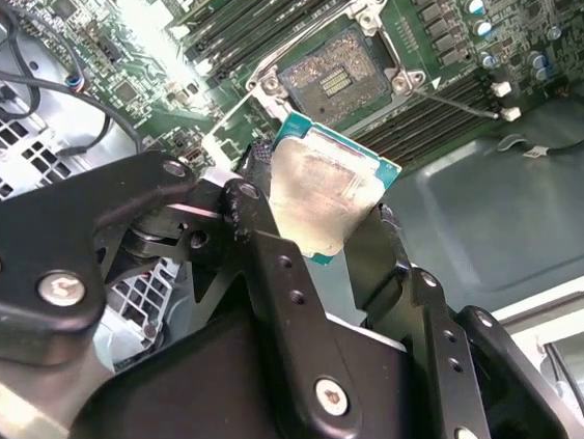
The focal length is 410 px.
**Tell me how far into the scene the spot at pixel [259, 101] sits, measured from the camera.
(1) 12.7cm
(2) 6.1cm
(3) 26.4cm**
(3) 26.4cm

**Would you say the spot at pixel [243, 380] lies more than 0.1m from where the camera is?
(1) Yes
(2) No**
(2) No

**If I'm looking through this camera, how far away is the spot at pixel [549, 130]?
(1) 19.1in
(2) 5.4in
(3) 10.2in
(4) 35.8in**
(3) 10.2in

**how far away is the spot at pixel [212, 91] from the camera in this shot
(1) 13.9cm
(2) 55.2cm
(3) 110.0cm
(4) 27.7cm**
(4) 27.7cm

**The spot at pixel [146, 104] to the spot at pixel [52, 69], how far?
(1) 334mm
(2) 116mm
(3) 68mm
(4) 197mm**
(3) 68mm

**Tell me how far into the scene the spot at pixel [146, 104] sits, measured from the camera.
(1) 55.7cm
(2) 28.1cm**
(2) 28.1cm

